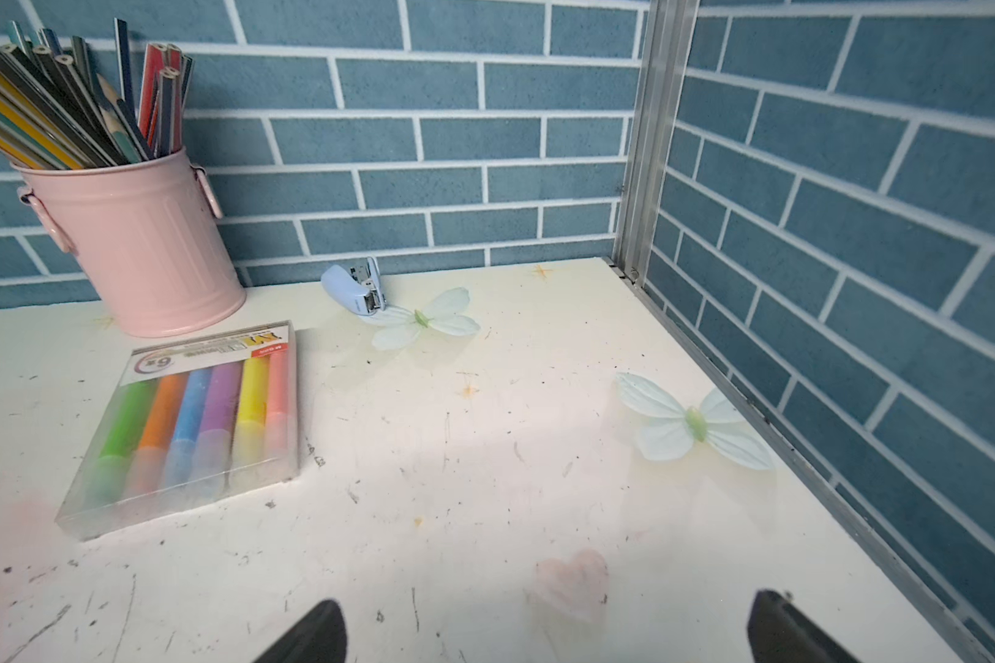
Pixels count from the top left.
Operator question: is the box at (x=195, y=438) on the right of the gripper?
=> no
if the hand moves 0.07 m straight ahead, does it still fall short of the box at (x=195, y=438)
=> yes
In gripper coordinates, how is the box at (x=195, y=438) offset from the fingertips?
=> left: 0.197 m / down: 0.047 m / forward: 0.139 m
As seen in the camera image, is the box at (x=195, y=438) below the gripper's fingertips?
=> no
